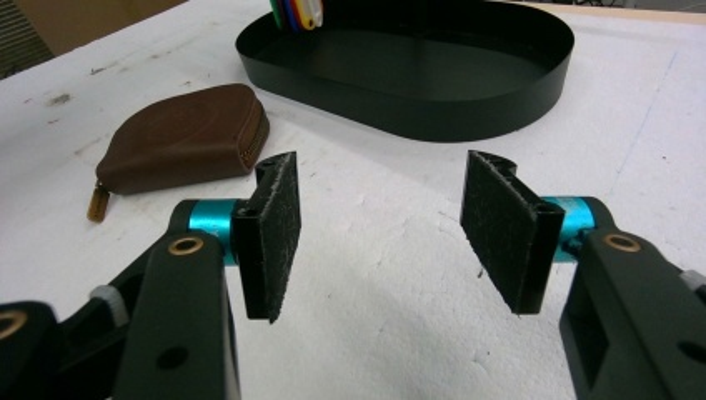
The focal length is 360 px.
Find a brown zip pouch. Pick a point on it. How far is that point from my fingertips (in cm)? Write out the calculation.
Where the fingertips would meet: pixel (380, 227), depth ≈ 11.2 cm
Brown zip pouch: pixel (192, 139), depth ≈ 23.3 cm
Ahead = object depth - fingertip depth = 23.3 - 11.2 = 12.1 cm
Right of the fingertips ≈ -11.2 cm
Down from the fingertips ≈ -4.8 cm
Total distance = sqrt(ahead^2 + right^2 + down^2) = sqrt(12.1^2 + (-11.2)^2 + (-4.8)^2) = 17.2 cm
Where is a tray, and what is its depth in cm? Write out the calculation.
Position in the image: (442, 70)
Opposite edges: (247, 70), (565, 70)
Apparent size = 565 - 247 = 318 px
Physical size ≈ 24.4 cm
Depth = focal length * physical size / apparent size = 360 * 24.4 / 318 = 27.6 cm
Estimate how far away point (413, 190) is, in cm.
20.2
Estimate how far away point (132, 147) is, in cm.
24.0
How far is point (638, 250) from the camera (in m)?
0.07
